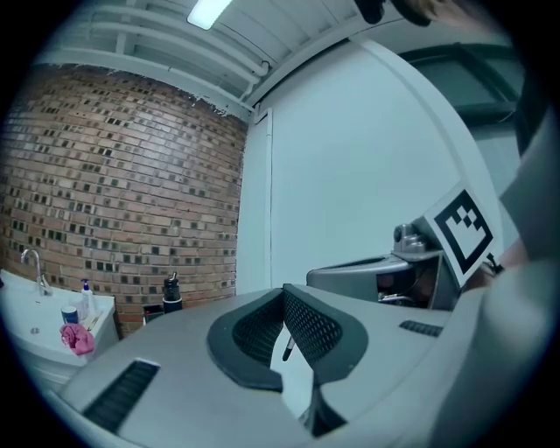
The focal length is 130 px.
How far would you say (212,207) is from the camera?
3.014 ft

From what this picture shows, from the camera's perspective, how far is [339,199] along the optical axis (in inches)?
21.11

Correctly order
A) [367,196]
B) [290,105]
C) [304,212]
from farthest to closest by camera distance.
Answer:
[290,105]
[304,212]
[367,196]

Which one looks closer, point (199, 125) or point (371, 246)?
point (371, 246)

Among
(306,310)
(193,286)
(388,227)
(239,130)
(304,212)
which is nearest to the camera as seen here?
(306,310)

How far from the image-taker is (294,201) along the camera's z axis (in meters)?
0.698

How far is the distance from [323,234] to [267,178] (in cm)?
52.3

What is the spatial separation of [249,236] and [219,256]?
283 mm

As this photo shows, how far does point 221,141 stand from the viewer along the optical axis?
40.02 inches

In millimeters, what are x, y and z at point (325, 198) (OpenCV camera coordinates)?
(201, -115, 583)

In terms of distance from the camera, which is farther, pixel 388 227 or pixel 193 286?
pixel 193 286

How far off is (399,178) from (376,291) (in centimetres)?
51.3

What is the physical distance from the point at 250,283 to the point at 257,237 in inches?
12.68

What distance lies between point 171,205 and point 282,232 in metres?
0.730

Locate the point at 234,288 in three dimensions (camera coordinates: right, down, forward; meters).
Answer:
(-0.373, 0.517, 0.953)

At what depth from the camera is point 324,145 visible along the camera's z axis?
2.022ft

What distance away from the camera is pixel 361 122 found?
484 millimetres

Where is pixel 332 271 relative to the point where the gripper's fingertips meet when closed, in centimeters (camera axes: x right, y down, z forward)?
(4.3, -0.5, 1.3)

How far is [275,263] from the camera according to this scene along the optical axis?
720 mm

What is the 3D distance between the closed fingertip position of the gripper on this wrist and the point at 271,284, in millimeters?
671

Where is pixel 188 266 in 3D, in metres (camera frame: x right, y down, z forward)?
(-0.607, 0.284, 0.741)

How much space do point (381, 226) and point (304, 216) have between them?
0.342 metres

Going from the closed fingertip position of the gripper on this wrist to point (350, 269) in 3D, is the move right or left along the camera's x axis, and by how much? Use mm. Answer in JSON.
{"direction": "right", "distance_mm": 58}

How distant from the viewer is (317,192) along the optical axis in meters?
0.614

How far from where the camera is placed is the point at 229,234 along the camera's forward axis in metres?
0.999

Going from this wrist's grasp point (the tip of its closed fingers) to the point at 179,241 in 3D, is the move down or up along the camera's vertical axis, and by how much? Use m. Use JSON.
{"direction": "down", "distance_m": 0.061}

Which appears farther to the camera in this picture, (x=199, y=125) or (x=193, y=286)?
(x=199, y=125)
